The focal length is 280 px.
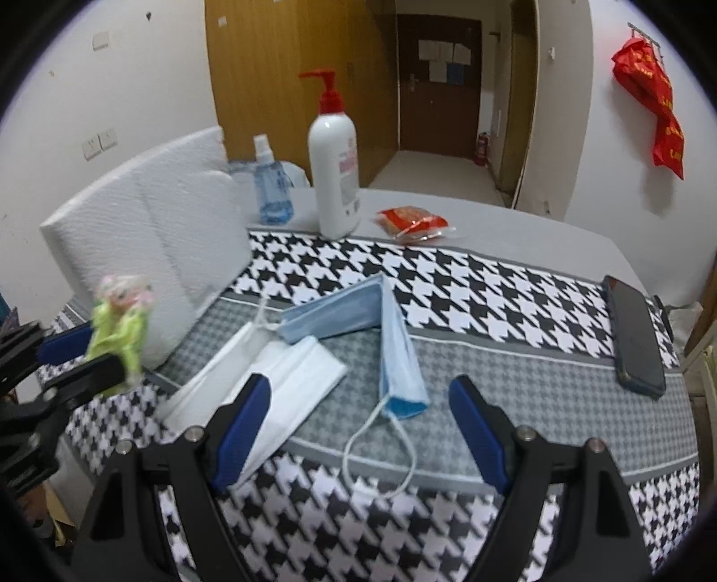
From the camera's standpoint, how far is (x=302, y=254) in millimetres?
306

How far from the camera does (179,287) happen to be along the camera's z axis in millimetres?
204

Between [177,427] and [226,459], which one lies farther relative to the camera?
[177,427]

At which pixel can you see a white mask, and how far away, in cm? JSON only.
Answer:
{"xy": [287, 381], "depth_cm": 18.0}

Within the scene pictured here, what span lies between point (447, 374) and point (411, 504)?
9.6 cm

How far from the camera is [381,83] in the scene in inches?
80.64

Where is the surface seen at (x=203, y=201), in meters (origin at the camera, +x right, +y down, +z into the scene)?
(-0.139, -0.092, 0.205)

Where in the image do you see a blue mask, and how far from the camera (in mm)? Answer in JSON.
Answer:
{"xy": [394, 353], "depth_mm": 161}

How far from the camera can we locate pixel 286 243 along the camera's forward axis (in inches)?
12.81

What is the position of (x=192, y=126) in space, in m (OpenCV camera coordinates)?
(-0.889, -0.951, 1.028)

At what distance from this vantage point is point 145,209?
15.1 centimetres

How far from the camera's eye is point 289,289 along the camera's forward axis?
0.863ft

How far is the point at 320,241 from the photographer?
32.1cm

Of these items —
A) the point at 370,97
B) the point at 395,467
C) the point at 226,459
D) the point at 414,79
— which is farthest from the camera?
the point at 414,79

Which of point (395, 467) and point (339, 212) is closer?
point (395, 467)

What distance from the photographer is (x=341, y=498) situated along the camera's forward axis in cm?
13.2

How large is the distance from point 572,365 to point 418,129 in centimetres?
377.3

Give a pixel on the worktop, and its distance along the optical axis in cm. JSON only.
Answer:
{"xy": [516, 389], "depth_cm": 17.3}

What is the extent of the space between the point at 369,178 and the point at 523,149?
1515 millimetres

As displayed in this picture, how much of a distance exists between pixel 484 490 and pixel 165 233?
0.962ft
